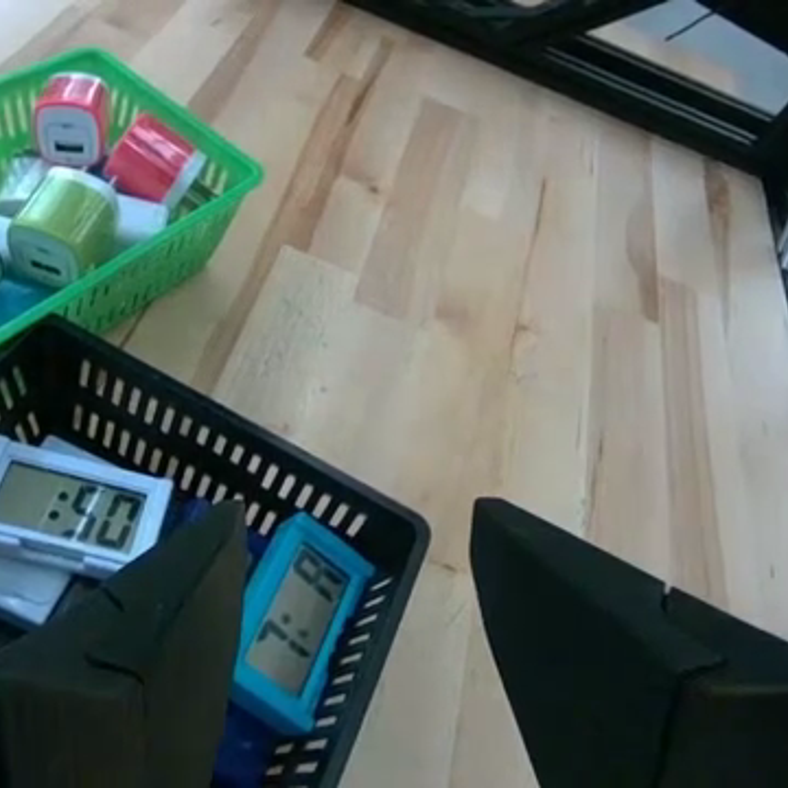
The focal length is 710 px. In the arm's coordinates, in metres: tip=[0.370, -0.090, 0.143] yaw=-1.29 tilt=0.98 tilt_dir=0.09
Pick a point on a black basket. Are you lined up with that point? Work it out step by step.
Black basket: pixel (62, 386)
Spot straight below the gripper: (204, 721)
Error right in the picture ≈ -0.064 m
Error up in the picture ≈ 0.105 m
Picture right, in the arm's axes = (cos(yaw), sin(yaw)) = (cos(-1.29), sin(-1.29)) = (0.277, -0.961)
Picture up, in the arm's axes = (-sin(yaw), cos(yaw)) = (0.961, 0.277)
Move = error right · picture right + error up · picture up = -0.064 · (0.277, -0.961) + 0.105 · (0.961, 0.277) = (0.083, 0.091) m
Goal = tip + move = (0.370, -0.090) + (0.083, 0.091) = (0.453, 0.001) m
Distance to move = √(0.083² + 0.091²) = 0.123 m
Lined up (within 0.02 m)? 0.123 ≥ 0.02, so no
